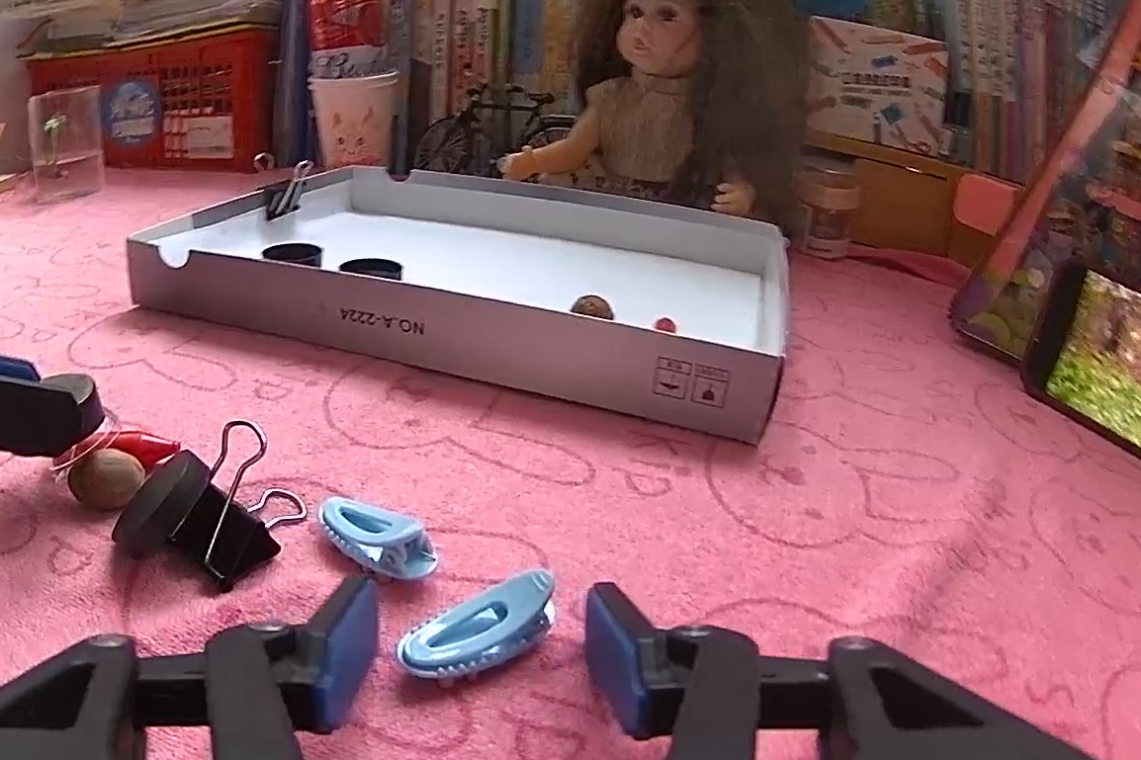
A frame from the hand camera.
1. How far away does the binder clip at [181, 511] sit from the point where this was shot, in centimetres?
Approx. 17.5 centimetres.
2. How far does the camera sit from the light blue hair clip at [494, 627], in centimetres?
Approx. 16.0 centimetres.
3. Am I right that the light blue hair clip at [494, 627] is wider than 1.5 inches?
No.
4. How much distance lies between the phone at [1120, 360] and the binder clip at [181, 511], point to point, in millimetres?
Approx. 419 millimetres.
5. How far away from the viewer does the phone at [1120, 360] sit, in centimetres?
Approx. 27.4 centimetres.
